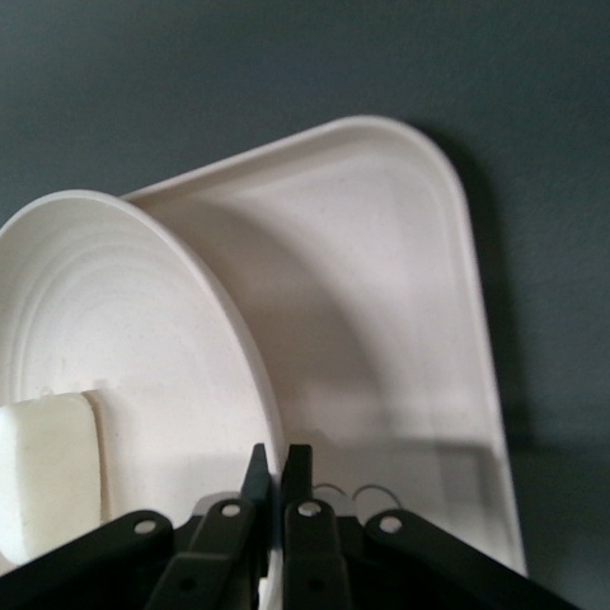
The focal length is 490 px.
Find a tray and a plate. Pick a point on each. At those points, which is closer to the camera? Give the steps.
Tray: pixel (331, 229), depth ≈ 16.3 cm
Plate: pixel (90, 301), depth ≈ 21.0 cm
Depths: 16.3 < 21.0
Closer: tray
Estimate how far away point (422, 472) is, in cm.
16.1
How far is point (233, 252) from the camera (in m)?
0.18
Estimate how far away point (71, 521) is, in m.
0.20
